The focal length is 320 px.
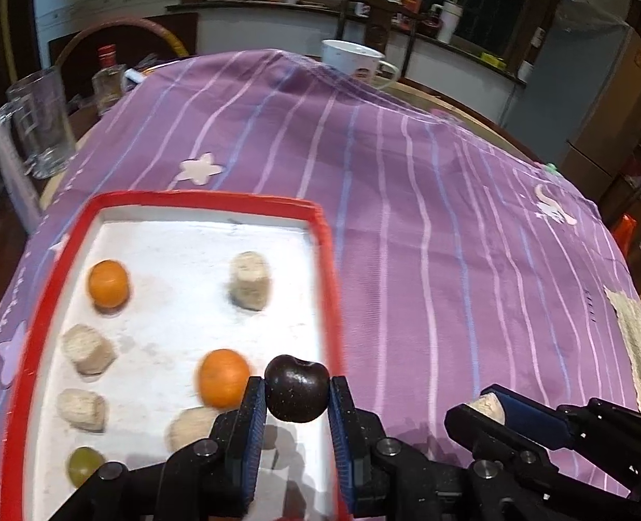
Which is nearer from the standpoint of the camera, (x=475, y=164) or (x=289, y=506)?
(x=289, y=506)

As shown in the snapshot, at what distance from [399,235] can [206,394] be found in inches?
8.91

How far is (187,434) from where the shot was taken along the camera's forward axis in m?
0.13

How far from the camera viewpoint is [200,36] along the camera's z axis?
1.18 m

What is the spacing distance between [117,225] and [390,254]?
25.0 cm

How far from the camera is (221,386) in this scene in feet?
0.51

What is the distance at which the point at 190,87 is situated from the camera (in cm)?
36.0

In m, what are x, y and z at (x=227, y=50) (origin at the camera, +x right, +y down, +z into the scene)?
(-0.419, -1.046, 1.269)

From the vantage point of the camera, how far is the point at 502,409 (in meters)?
0.13

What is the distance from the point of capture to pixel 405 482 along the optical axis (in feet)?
0.19

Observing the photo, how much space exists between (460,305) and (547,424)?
0.544ft

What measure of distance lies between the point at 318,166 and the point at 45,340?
12.09 inches

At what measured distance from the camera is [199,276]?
0.23 meters

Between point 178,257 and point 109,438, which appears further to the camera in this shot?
point 178,257

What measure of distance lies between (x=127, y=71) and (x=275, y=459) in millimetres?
702

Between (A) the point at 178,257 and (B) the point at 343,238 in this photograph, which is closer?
(A) the point at 178,257

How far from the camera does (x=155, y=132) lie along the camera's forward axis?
1.061 ft

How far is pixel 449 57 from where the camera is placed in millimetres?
1367

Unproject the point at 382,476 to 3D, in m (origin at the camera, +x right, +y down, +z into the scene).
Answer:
(0.017, 0.054, 0.066)

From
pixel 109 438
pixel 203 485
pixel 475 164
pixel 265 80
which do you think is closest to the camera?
pixel 203 485

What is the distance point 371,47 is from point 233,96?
122.9cm

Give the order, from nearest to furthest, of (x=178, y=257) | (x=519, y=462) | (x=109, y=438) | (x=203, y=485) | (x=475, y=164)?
(x=203, y=485), (x=519, y=462), (x=109, y=438), (x=178, y=257), (x=475, y=164)

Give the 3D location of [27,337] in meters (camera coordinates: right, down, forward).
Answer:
(-0.189, 0.042, 0.137)
